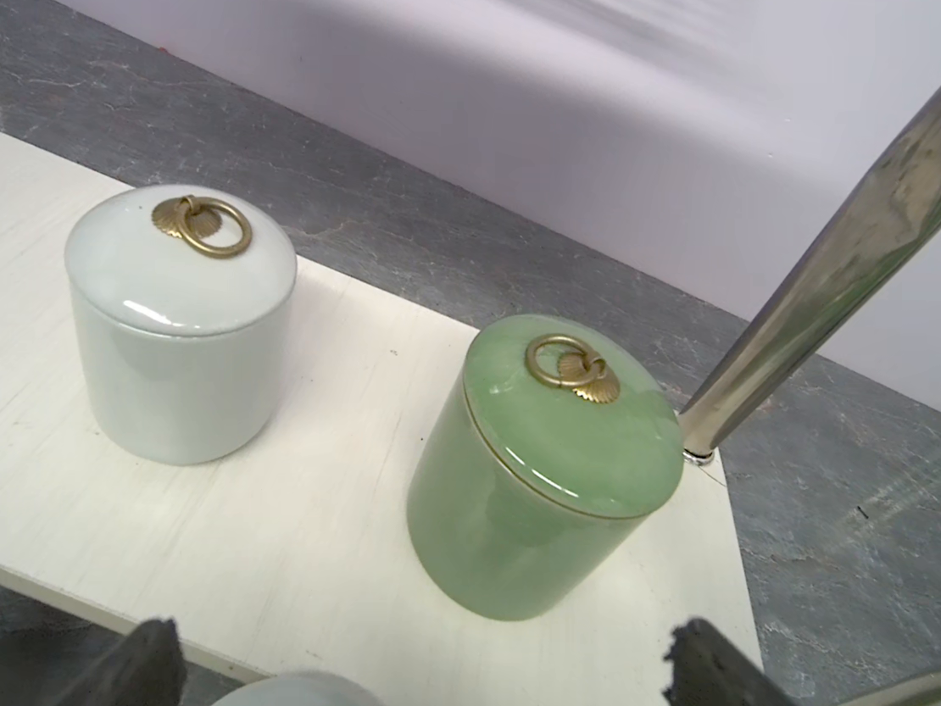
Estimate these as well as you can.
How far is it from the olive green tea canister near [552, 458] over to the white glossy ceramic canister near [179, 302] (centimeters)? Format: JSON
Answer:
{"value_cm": 12.5}
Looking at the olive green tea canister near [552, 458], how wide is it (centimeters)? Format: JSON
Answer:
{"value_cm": 7.2}
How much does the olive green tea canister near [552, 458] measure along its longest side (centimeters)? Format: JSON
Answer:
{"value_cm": 10.9}
